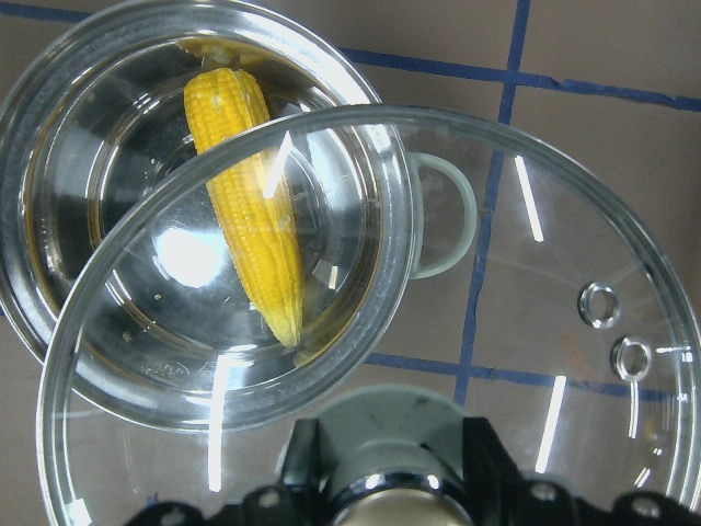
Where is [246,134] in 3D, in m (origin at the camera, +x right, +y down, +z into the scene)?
(-0.041, -0.047, 0.191)

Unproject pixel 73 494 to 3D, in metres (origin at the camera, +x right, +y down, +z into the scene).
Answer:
(-0.106, 0.088, 0.189)

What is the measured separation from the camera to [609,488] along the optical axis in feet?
1.331

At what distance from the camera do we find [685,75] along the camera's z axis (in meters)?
0.396

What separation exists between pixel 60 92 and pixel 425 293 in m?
0.287

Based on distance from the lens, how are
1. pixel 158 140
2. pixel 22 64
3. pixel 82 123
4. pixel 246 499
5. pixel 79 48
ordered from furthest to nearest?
pixel 22 64 → pixel 158 140 → pixel 82 123 → pixel 79 48 → pixel 246 499

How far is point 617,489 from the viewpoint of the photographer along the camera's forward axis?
15.66 inches

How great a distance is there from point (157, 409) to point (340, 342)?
0.114 meters

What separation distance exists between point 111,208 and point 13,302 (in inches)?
3.70

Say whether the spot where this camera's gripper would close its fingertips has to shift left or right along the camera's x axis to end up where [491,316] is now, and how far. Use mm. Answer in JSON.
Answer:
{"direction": "right", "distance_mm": 100}

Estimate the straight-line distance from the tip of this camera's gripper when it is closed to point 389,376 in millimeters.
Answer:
267

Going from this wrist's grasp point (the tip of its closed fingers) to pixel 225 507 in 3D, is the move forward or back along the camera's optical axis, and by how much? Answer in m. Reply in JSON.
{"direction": "back", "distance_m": 0.047}

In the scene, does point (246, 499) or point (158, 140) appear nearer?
point (246, 499)

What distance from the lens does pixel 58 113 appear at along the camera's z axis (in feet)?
0.940

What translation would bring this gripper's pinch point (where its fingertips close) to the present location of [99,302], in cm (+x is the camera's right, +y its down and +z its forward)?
(-10.9, -4.3, 3.4)

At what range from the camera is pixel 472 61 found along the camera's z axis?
39.5cm

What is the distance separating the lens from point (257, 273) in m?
0.327

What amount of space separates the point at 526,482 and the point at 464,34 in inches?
14.18

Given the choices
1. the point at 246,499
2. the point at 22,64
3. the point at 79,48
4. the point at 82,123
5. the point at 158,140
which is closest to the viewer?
the point at 246,499

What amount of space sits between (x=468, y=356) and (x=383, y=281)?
0.166 m

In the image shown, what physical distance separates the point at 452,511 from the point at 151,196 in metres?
0.147

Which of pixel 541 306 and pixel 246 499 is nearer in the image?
pixel 246 499

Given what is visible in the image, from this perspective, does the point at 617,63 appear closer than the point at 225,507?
No

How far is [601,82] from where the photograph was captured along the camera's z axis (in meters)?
0.397

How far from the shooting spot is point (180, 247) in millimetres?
325

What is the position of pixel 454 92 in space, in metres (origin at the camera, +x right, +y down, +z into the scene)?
(0.076, -0.131, 0.397)

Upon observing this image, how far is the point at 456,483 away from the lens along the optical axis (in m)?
0.131
